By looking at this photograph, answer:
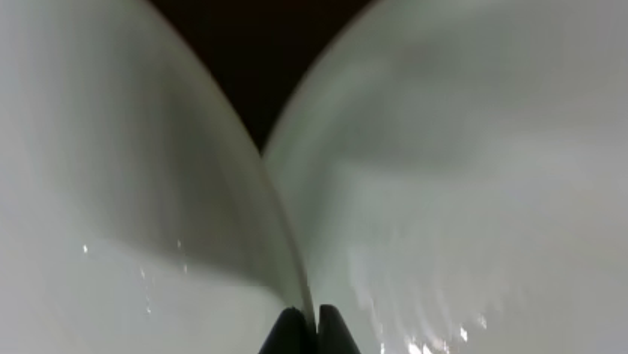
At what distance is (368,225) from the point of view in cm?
14.0

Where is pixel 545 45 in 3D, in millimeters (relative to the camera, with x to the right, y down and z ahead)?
(60, -34, 127)

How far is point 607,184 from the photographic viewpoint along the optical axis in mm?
137

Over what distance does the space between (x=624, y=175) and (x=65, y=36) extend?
15.4 cm

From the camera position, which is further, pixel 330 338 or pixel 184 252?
pixel 184 252

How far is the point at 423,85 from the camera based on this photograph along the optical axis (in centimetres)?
13.0

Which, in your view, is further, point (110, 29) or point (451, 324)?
point (451, 324)

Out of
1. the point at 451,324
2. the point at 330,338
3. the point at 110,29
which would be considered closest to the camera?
the point at 330,338

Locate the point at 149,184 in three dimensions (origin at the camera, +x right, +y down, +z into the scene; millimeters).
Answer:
(-44, 2, 130)

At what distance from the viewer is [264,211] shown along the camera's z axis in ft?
0.436

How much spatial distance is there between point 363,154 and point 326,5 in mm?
41

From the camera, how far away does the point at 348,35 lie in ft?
0.418

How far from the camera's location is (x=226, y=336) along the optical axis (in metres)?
0.136

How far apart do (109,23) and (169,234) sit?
0.186 ft

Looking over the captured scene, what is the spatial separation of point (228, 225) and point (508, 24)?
3.54 inches

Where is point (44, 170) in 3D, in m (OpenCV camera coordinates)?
(-0.073, -0.002, 0.130)

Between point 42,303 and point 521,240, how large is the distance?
0.139 meters

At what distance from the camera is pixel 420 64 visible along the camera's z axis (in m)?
0.128

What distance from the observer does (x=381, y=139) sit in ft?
0.436

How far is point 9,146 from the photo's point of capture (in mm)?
129

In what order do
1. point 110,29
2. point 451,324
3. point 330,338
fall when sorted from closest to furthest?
point 330,338
point 110,29
point 451,324

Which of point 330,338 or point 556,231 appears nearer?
point 330,338
